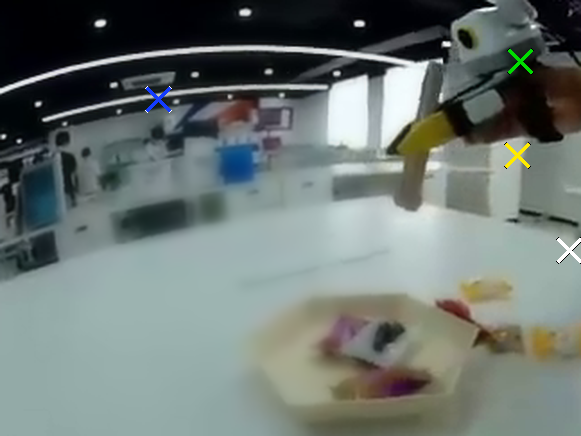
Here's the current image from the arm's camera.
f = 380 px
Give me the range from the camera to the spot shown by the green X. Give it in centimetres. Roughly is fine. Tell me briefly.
29 cm.
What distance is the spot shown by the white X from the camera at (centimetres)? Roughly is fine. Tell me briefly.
Close to 66 cm.
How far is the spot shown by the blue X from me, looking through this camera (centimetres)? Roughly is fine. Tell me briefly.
About 701 cm from the camera.
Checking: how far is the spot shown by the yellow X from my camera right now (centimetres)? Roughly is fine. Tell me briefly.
It's roughly 407 cm from the lens.
